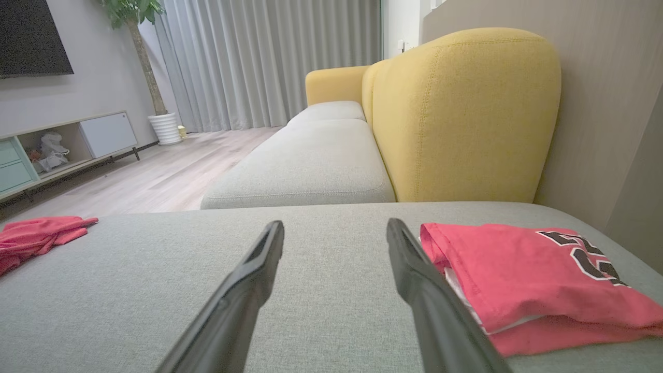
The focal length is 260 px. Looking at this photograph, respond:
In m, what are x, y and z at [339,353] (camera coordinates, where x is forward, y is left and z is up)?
(0.237, -0.007, -0.137)

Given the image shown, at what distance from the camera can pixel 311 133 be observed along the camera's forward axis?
3.906 feet

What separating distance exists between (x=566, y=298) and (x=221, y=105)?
432.9cm

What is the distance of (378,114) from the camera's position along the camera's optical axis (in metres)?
1.17

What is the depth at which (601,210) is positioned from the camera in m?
0.45

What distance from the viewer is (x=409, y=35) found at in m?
1.84

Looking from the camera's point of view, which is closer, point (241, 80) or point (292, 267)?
point (292, 267)

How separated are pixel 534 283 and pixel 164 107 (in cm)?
401.5

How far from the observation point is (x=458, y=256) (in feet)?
0.92

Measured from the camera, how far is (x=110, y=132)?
2.29 m

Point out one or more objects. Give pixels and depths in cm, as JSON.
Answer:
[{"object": "folded jersey", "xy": [523, 274], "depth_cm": 25.0}, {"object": "low cabinet", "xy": [62, 145], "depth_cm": 209.7}]

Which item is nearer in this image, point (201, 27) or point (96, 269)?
point (96, 269)

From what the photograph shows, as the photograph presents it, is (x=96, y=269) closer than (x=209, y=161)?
Yes

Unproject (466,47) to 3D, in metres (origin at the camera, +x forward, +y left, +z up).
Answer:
(0.488, -0.263, 0.311)

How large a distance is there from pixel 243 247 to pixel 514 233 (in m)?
0.37

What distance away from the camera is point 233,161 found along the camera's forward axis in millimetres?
2310

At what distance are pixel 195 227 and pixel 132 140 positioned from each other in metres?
2.80

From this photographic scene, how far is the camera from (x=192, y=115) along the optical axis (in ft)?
12.71
